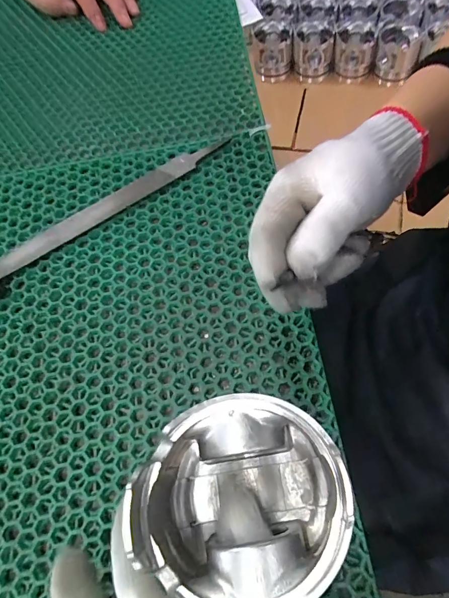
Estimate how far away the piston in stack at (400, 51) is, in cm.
79.7
